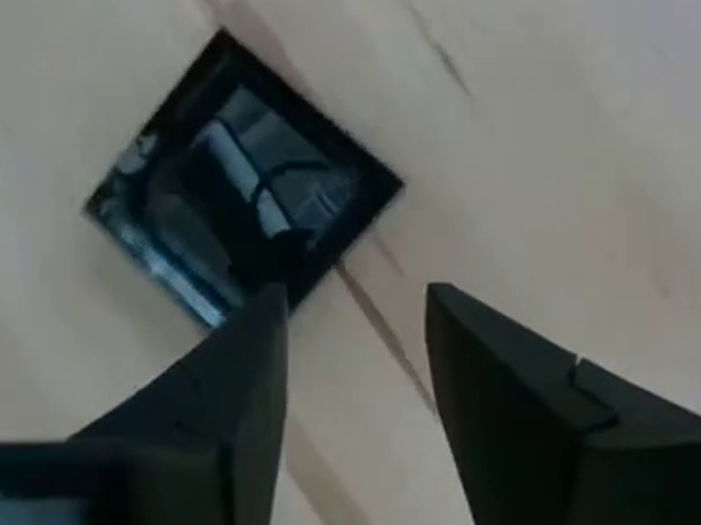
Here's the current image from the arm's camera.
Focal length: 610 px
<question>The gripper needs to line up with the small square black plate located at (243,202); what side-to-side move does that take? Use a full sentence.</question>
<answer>To be in line with the small square black plate located at (243,202), the fingertips should slide 1.2 in to the left.</answer>
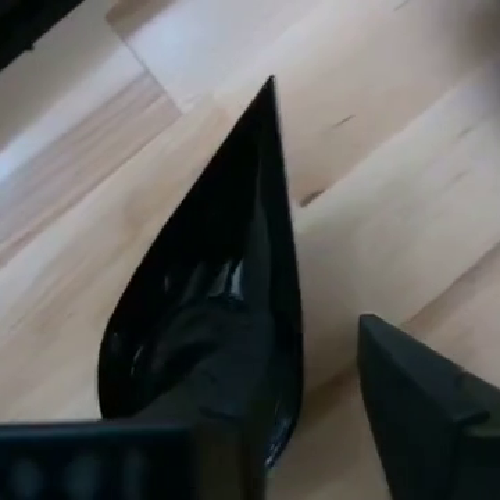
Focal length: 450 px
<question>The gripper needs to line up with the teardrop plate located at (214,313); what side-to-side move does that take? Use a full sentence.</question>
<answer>To be in line with the teardrop plate located at (214,313), the fingertips should slide 1.0 in to the left.</answer>
